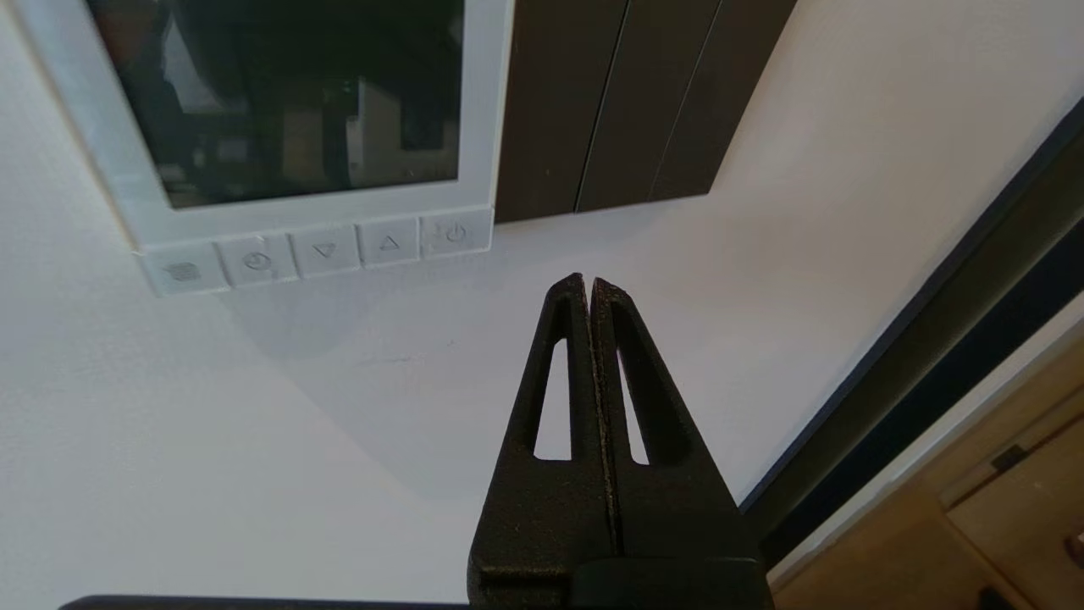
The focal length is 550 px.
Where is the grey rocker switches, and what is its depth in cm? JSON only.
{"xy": [626, 101], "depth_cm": 15.0}
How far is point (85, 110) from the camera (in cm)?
9.9
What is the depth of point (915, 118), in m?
0.238
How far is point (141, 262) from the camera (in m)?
0.122
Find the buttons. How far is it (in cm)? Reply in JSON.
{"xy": [321, 252], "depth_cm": 13.9}
